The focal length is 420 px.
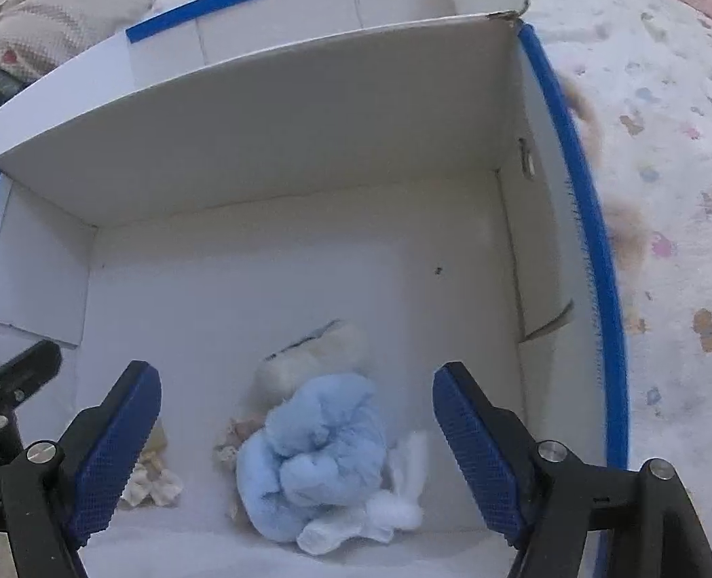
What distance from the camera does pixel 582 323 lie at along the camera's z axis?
129 mm

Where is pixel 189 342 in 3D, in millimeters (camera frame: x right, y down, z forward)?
(-108, 37, 258)

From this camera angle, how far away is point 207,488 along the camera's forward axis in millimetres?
226

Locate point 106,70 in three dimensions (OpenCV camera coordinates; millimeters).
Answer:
(-244, -218, 319)

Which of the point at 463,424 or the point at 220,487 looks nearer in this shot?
the point at 463,424

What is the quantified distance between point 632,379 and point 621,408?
145 millimetres

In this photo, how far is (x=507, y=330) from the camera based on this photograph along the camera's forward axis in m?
0.221

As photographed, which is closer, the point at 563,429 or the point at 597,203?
the point at 597,203

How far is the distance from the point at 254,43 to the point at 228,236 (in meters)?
0.208

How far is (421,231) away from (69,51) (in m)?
0.567

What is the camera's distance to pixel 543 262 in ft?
0.596

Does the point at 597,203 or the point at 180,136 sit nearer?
the point at 597,203

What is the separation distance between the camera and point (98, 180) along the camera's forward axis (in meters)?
0.236

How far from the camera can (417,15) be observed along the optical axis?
31.4cm

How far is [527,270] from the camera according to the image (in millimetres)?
211

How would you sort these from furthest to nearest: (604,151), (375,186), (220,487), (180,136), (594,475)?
(604,151) > (375,186) > (220,487) > (180,136) > (594,475)

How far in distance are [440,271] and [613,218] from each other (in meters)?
0.108

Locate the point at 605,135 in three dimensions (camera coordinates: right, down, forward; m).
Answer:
(0.224, -0.127, 0.301)

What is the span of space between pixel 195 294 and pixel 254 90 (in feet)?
0.486

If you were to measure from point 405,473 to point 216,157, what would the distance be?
0.687 feet

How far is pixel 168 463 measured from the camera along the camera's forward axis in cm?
23.5

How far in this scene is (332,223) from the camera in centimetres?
26.1

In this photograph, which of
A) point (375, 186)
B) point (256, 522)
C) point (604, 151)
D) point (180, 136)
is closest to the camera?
point (256, 522)
